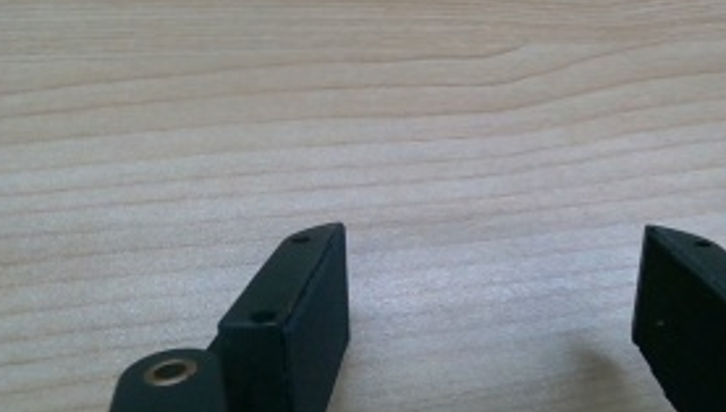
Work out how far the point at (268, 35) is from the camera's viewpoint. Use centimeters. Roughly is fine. ~15 cm
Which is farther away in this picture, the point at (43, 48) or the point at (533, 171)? the point at (43, 48)
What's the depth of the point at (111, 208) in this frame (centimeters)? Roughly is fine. ~13 cm
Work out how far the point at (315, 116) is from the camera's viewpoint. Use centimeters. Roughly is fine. ~14 cm
